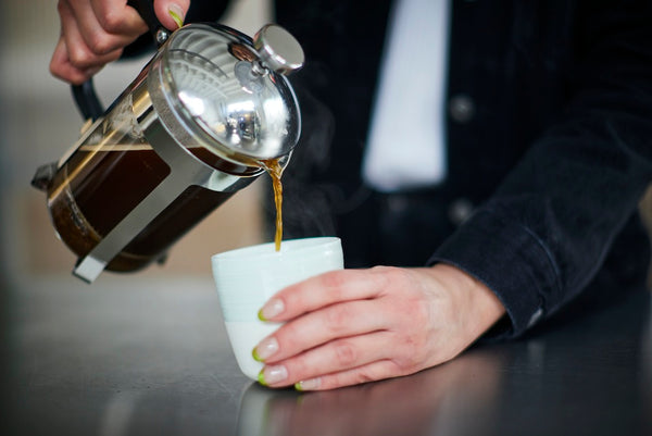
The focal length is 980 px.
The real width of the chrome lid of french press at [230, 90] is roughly 4.0 in.
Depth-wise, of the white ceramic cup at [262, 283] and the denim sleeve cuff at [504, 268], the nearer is the white ceramic cup.
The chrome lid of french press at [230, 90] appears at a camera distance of 24.4 in.
